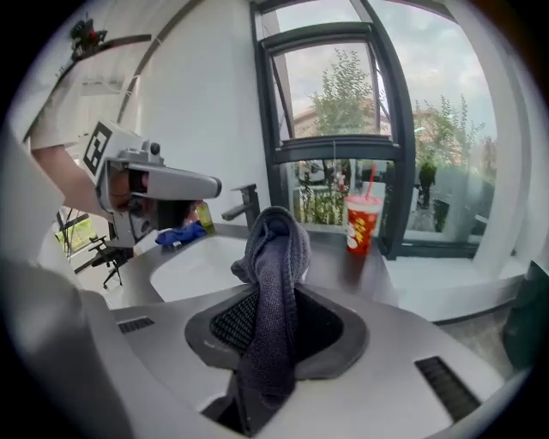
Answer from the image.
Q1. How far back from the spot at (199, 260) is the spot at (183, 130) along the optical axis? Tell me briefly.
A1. 22.3 cm.

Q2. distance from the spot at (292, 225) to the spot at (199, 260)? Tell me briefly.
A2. That's roughly 41.4 cm.

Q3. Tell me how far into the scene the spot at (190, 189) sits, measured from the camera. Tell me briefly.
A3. Looks like 11.7 cm.

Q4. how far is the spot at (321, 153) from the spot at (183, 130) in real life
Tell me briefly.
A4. Looks like 85.9 cm.

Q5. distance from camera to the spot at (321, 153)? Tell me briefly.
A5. The spot at (321, 153) sits about 63.8 cm away.

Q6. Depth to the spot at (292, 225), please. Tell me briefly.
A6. Roughly 11.2 cm from the viewpoint.

